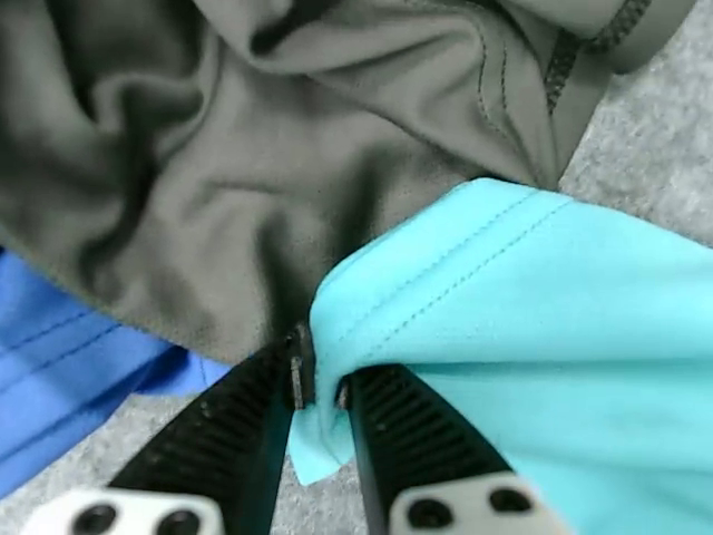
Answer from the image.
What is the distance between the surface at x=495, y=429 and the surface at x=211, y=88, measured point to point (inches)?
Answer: 4.2
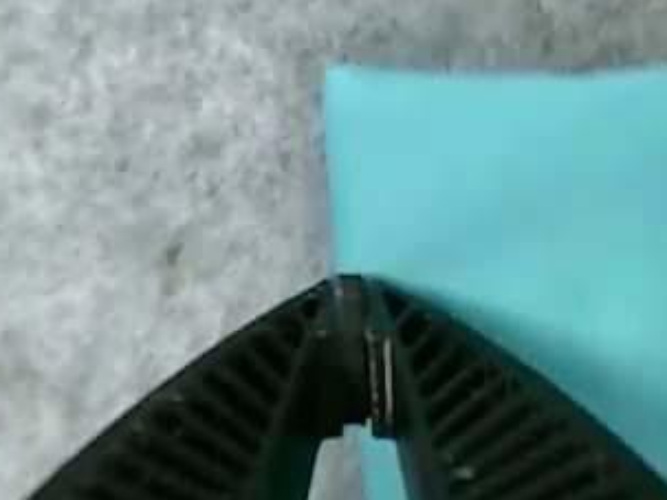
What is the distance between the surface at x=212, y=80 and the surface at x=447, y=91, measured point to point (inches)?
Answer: 1.2
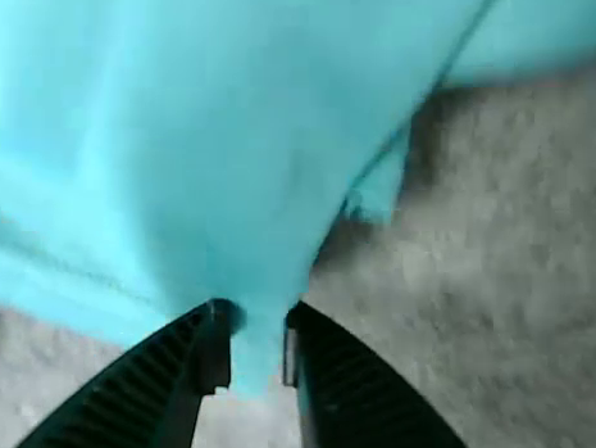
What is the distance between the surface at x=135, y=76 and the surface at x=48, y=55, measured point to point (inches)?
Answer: 0.7
